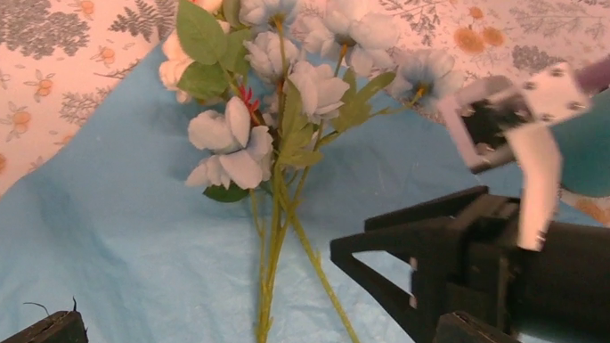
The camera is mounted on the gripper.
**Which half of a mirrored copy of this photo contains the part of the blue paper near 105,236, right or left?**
right

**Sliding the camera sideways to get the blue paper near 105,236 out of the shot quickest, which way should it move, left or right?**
right

